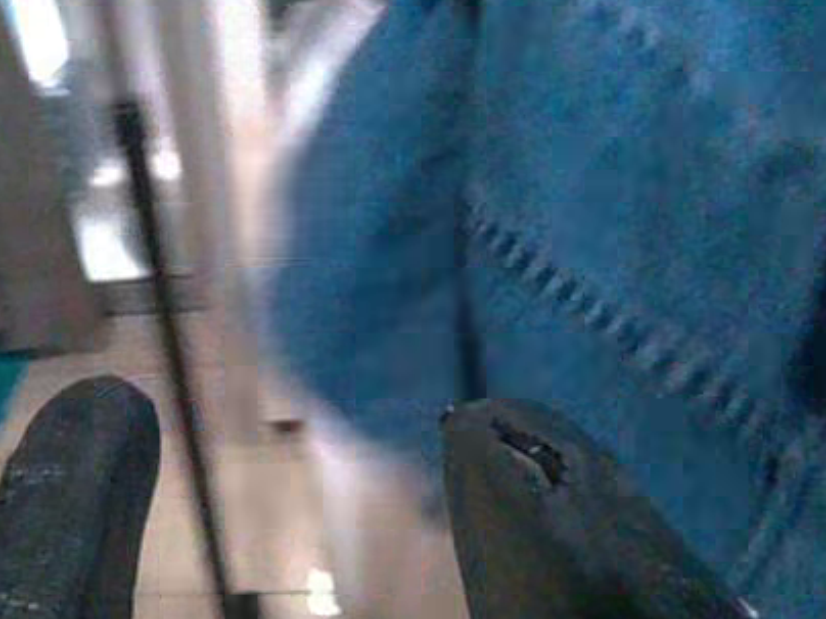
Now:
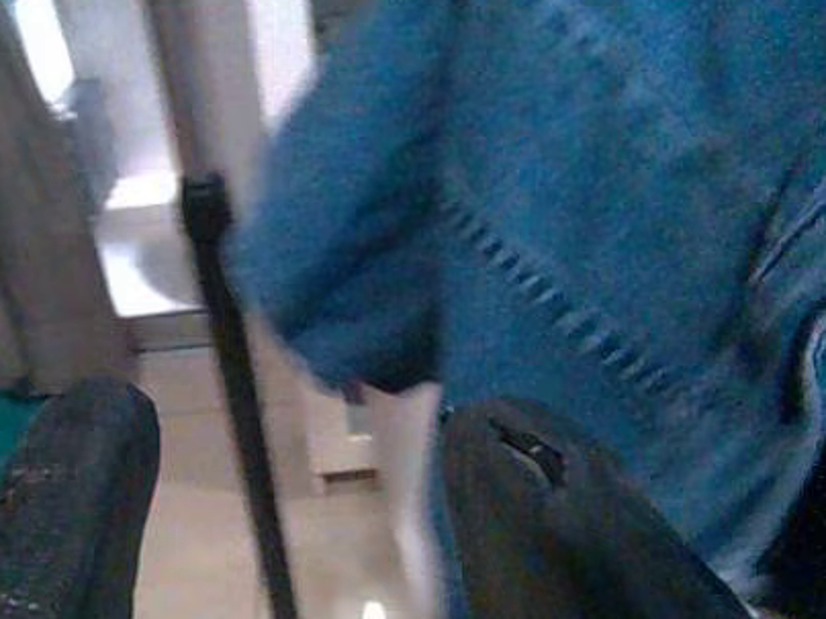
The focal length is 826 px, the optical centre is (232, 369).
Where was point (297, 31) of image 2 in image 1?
[255, 14]
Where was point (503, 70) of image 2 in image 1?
moved
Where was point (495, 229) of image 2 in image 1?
moved
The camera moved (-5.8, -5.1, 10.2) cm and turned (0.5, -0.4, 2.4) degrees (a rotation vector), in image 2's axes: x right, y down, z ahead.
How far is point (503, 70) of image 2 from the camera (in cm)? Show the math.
Same point in image 1: it moved, so can't triangulate
Estimated depth ≈ 26.0 cm
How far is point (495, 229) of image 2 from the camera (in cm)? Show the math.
Same point in image 1: it moved, so can't triangulate
Estimated depth ≈ 27.3 cm
